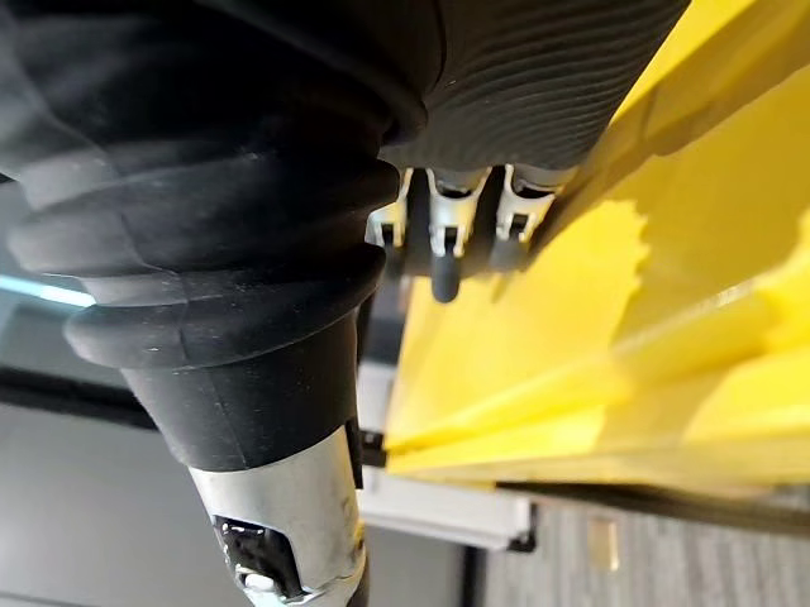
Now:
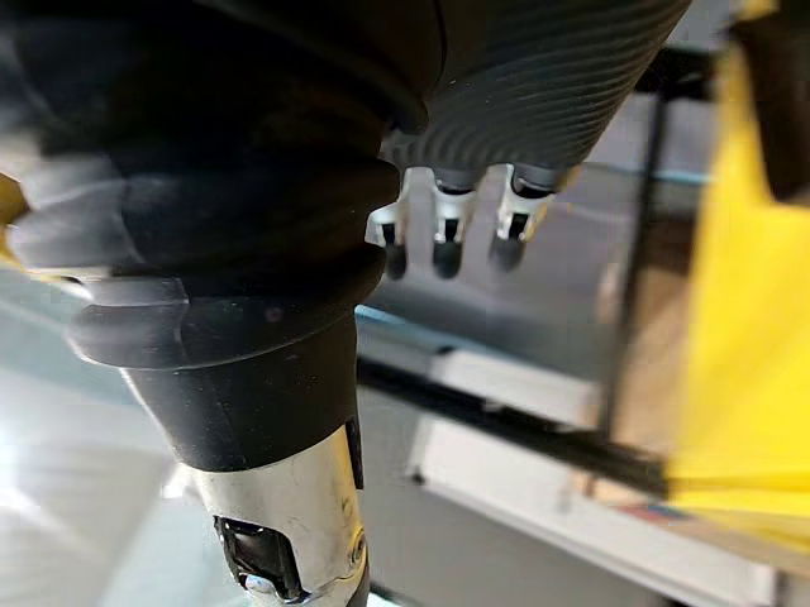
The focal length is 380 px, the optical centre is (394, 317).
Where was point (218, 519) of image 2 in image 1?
on the gripper
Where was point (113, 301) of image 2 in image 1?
on the gripper
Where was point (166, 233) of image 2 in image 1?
on the gripper
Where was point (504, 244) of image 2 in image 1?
on the gripper
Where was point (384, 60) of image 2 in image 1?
on the gripper
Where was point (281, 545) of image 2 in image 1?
on the gripper
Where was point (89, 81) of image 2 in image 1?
on the gripper
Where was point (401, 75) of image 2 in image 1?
on the gripper
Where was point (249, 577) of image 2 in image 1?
on the gripper
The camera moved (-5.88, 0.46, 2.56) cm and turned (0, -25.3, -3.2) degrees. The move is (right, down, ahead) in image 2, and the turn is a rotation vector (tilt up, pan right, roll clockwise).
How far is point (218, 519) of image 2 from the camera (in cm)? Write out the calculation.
In image 1: it moves with the camera, so can't triangulate
Depth ≈ 7.8 cm
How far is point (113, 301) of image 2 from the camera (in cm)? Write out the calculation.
In image 1: it moves with the camera, so can't triangulate
Depth ≈ 5.7 cm
